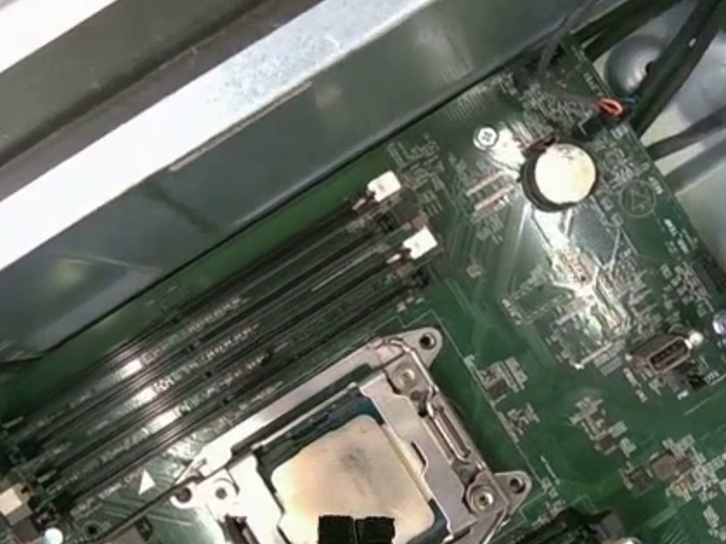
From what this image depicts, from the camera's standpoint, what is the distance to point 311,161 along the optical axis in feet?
0.633

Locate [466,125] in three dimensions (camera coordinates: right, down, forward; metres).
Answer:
(0.034, -0.048, 0.231)

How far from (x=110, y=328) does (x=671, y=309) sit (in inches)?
7.31

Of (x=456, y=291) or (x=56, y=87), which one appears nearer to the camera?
(x=56, y=87)

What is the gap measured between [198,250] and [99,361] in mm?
49

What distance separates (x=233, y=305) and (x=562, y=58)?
13.4 centimetres

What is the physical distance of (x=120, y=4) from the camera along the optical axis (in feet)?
0.243

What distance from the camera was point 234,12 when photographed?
0.076m

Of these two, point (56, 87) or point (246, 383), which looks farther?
point (246, 383)

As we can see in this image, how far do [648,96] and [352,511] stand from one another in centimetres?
17.3

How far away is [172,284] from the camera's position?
220mm

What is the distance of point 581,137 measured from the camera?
0.234m

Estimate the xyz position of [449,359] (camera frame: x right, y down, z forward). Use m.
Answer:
(0.028, 0.029, 0.228)

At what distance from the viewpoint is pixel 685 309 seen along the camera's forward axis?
0.235 meters

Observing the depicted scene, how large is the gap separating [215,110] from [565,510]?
7.79 inches

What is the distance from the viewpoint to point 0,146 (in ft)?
0.239

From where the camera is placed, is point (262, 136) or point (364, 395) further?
point (364, 395)

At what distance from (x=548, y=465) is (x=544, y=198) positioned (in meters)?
0.088

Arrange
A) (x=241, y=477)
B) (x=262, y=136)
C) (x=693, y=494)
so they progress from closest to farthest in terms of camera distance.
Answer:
(x=262, y=136), (x=241, y=477), (x=693, y=494)

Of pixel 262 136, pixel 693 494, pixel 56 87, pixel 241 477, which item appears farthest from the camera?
pixel 693 494

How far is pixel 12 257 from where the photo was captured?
0.243 feet

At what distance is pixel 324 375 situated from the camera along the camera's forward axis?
222 mm

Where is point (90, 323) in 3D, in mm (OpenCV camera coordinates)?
(-87, 16, 215)
